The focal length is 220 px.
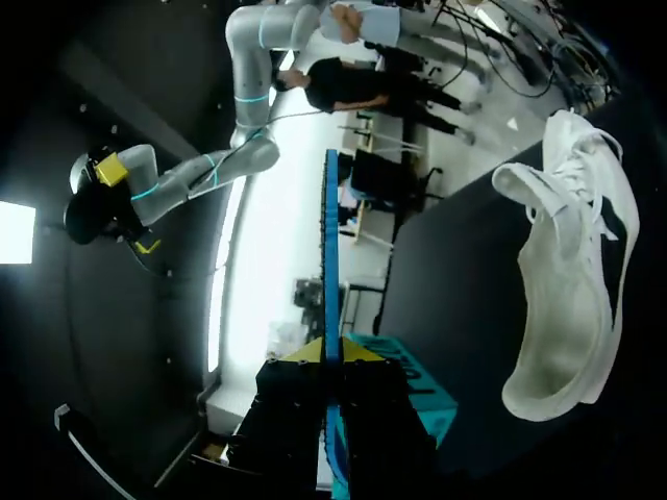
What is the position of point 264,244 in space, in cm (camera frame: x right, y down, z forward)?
(-103.7, -16.8, 316.6)

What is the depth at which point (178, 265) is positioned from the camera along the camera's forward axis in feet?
9.018

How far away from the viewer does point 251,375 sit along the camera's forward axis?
3.128 m

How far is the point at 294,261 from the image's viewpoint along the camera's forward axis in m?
3.155

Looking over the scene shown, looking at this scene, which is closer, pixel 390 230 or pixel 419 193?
pixel 419 193

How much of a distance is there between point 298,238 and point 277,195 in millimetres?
744

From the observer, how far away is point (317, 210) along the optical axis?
10.457 feet

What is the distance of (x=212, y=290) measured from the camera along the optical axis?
8.502ft

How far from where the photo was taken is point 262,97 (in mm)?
442

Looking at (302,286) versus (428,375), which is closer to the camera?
(428,375)

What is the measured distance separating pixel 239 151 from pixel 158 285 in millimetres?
2917

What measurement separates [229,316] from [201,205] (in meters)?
1.794

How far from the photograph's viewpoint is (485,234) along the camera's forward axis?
1.037 feet

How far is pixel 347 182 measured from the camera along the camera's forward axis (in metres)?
2.060

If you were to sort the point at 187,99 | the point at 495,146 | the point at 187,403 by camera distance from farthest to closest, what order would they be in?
the point at 187,403 → the point at 187,99 → the point at 495,146

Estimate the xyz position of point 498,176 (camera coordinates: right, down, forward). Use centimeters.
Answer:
(10.1, -4.8, 10.0)

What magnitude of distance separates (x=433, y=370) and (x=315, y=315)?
2476mm

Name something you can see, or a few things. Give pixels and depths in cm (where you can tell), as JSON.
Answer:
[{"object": "sneaker", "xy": [568, 271]}, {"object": "insole", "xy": [331, 251], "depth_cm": 10.9}]
